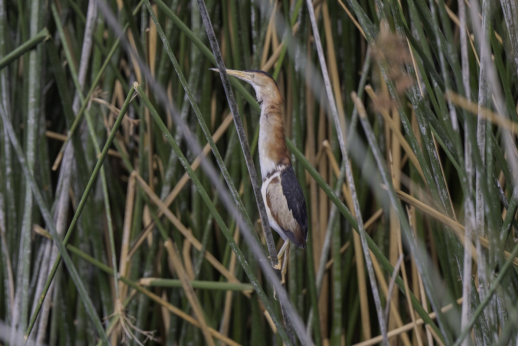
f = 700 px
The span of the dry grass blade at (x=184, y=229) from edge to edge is 0.9cm.
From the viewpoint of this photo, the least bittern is 88.8cm away.
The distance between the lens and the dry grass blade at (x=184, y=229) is 97.4cm.
